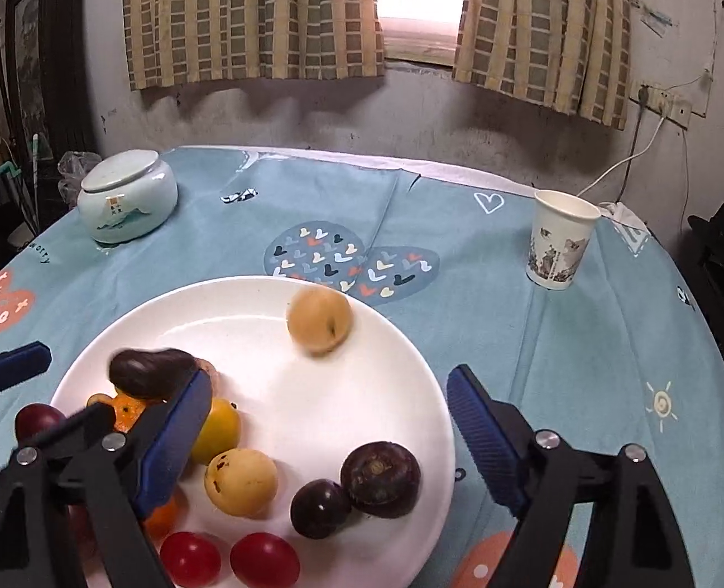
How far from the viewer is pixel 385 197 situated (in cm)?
40.8

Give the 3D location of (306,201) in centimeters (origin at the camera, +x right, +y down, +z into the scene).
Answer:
(-6.7, -11.3, 40.4)

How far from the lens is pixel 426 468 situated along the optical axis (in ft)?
0.526

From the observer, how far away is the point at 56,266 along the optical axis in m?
0.292

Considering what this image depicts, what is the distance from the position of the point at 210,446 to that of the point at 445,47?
962mm

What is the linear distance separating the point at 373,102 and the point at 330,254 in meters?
0.720

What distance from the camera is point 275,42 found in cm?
63.5

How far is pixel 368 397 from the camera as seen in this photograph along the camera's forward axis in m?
0.208

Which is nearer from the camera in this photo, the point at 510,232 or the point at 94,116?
the point at 510,232

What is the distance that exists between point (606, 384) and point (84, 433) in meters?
0.326

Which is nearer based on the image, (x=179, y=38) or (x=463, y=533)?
(x=463, y=533)

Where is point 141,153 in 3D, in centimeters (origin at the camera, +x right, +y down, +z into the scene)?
(-27.0, -17.3, 33.3)

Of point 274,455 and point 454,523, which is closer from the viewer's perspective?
point 454,523

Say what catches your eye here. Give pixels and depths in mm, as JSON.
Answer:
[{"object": "blurred dark purple fruit", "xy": [149, 372], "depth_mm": 142}, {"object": "paper cup", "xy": [560, 244], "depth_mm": 277}, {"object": "white plate", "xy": [381, 361], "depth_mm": 215}, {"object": "blurred yellow-orange fruit", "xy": [320, 328], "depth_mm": 220}, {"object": "lidded ceramic jar", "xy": [127, 202], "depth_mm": 305}]

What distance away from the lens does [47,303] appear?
0.815 ft

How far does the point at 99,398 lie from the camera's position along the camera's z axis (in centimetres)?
16.5

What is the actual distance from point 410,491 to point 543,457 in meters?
0.097

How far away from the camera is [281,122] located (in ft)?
3.104
